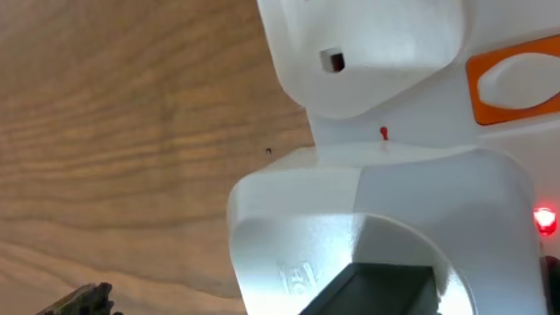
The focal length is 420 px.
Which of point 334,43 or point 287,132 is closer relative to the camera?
point 334,43

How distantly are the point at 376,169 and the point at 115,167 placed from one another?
163mm

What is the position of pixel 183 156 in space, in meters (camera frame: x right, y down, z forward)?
(-0.040, 0.000, 0.181)

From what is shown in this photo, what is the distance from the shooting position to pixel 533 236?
2.68 inches

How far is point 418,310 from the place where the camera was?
2.46 inches

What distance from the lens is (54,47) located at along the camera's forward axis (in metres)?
0.208

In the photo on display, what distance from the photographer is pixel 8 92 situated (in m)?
0.244

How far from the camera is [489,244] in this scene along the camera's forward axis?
6.7 centimetres

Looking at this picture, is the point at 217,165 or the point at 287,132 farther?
the point at 217,165

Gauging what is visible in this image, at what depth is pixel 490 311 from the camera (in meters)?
0.067

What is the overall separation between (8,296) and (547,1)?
39.6 centimetres

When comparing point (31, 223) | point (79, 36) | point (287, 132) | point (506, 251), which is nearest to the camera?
point (506, 251)

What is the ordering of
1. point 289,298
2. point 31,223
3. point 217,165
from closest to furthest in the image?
point 289,298 → point 217,165 → point 31,223

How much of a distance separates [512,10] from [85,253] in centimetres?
24.9

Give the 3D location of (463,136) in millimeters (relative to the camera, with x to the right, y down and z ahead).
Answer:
(41, -5, 91)

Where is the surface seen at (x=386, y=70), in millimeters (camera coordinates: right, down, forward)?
(24, -20, 93)

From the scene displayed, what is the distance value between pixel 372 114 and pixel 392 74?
11 mm

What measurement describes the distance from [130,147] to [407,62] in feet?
0.480

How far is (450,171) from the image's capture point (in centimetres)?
7.4

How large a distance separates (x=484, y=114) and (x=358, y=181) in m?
0.033

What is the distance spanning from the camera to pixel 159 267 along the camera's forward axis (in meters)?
0.216

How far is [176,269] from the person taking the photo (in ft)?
0.683

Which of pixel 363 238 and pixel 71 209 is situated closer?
pixel 363 238
